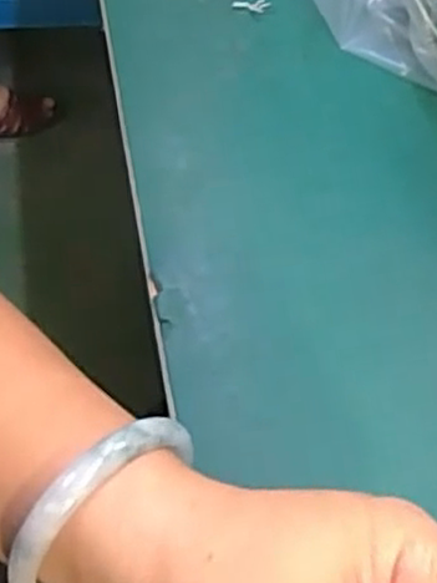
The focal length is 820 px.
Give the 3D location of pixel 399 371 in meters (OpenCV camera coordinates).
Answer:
(0.078, 0.033, 0.358)

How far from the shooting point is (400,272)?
0.385m

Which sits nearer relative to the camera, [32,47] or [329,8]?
[329,8]

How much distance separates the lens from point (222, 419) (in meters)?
0.347

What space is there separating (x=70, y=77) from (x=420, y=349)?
45.91 inches

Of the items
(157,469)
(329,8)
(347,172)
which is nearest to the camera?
(157,469)

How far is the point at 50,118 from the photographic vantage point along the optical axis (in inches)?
55.86

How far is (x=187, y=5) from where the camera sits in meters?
0.492

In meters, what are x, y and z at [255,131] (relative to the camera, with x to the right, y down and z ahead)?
(0.020, -0.087, 0.438)

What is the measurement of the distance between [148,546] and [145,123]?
0.833 ft

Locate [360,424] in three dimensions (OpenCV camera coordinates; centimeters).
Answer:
(5.8, 5.3, 34.5)

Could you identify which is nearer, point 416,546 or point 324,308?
point 416,546

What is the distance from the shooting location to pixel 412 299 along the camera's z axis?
14.91 inches

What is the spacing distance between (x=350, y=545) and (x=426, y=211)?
21.6cm

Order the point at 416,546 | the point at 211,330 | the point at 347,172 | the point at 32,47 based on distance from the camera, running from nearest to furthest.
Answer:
the point at 416,546 → the point at 211,330 → the point at 347,172 → the point at 32,47

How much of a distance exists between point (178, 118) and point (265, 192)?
70 mm

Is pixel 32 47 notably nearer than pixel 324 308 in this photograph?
No

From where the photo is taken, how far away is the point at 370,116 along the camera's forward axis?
443 mm

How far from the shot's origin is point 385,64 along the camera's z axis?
464 millimetres

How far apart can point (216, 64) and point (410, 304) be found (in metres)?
0.185

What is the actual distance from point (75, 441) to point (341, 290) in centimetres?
15.6

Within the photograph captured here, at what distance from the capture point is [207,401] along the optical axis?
1.152 ft

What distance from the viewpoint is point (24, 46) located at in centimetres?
138.6
